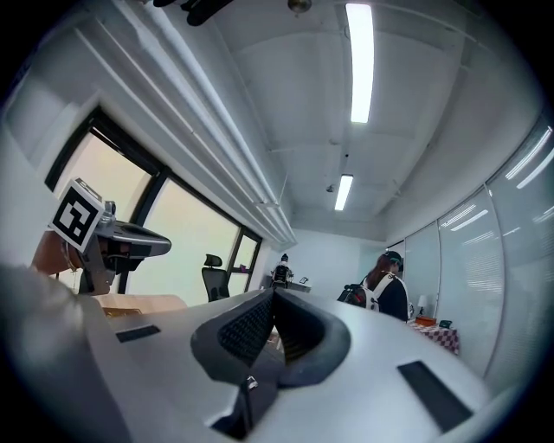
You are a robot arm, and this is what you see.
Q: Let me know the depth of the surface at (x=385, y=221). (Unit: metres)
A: about 3.19m
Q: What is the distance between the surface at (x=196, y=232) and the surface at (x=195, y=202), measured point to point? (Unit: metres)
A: about 0.39m
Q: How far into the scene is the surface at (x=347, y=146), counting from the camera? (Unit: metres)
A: about 1.86m
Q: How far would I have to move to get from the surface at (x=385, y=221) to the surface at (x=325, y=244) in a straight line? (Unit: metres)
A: about 1.94m
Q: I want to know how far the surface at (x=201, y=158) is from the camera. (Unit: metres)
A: about 1.11m
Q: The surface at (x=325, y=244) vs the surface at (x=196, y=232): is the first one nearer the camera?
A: no
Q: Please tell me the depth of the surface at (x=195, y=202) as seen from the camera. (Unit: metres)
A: about 1.49m
